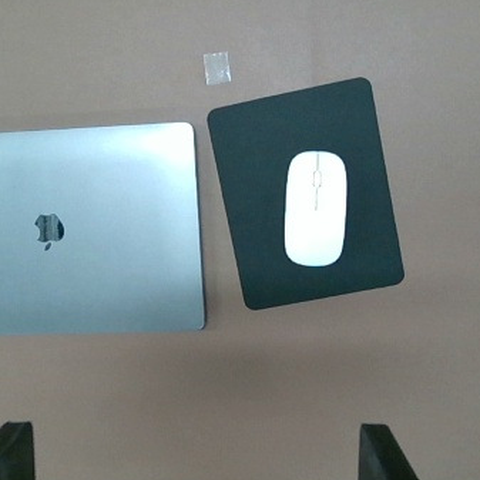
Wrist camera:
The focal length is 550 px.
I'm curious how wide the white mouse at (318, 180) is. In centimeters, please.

5.9 centimeters

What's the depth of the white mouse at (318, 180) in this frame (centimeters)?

The white mouse at (318, 180) sits about 54.4 centimeters away.

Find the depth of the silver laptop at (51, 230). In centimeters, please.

56.4 centimeters.

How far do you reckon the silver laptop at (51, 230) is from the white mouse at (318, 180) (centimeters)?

I get 27.4 centimeters.

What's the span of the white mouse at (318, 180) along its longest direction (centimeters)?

Looks like 11.3 centimeters.

